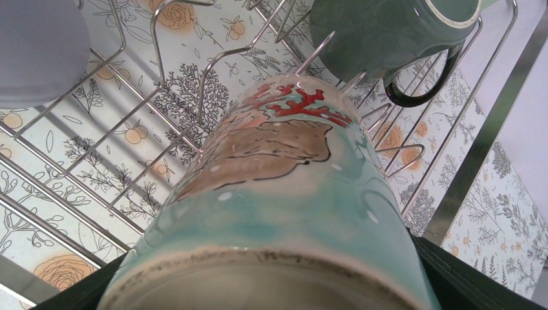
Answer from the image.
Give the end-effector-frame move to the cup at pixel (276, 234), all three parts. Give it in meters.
0.001 meters left, then 0.034 meters up, then 0.028 meters back
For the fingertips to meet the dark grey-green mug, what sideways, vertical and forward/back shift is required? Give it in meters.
0.070 meters right, then 0.068 meters up, then 0.123 meters forward
